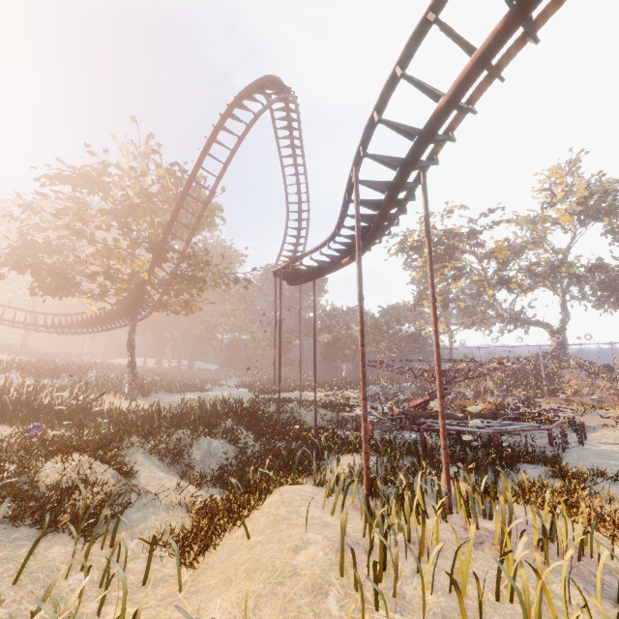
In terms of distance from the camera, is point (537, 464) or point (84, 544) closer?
point (84, 544)

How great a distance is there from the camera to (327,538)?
5.94 metres

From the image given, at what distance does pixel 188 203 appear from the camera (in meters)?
23.7

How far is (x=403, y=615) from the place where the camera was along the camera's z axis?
416 centimetres

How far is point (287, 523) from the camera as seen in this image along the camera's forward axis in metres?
7.01

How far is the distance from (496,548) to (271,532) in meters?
4.49

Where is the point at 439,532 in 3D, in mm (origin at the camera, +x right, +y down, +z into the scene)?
(2691, 4612, 6402)

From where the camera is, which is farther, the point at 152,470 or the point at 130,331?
the point at 130,331

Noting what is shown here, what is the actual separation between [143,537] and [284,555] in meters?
3.86

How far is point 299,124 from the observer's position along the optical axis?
24.5m

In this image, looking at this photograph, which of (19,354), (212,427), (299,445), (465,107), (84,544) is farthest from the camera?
(19,354)

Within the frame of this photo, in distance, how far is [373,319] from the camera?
259ft

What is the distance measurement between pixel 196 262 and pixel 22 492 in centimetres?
1739

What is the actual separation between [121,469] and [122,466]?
585 millimetres

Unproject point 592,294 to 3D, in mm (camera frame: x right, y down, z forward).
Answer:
(52501, -2782, 57438)

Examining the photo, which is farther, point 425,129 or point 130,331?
point 130,331

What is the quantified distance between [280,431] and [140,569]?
1078cm

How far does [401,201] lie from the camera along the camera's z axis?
10.1m

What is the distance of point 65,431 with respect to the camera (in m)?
13.5

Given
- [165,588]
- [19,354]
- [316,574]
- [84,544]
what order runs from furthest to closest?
[19,354] → [84,544] → [165,588] → [316,574]

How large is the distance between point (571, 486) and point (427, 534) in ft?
21.6

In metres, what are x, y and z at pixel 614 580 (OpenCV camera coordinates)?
(5.57, 4.95, 5.65)

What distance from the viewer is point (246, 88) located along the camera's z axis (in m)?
18.5
